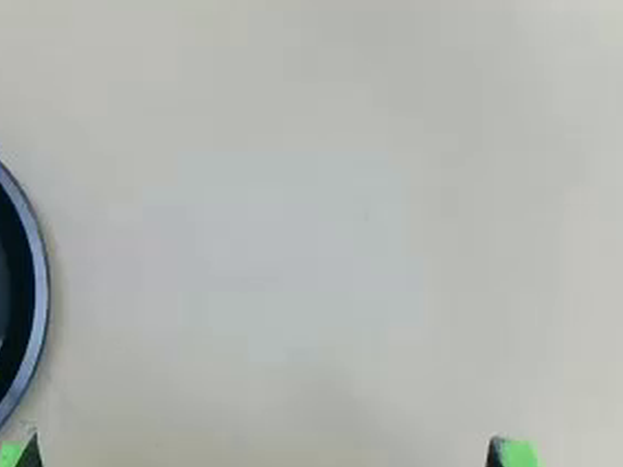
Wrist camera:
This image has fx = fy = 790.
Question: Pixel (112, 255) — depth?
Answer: About 9.6 in

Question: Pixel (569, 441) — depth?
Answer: About 10.5 in

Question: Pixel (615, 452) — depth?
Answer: About 10.6 in

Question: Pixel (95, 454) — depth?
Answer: About 9.2 in

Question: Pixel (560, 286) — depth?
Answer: About 10.8 in

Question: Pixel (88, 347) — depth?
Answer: About 9.4 in

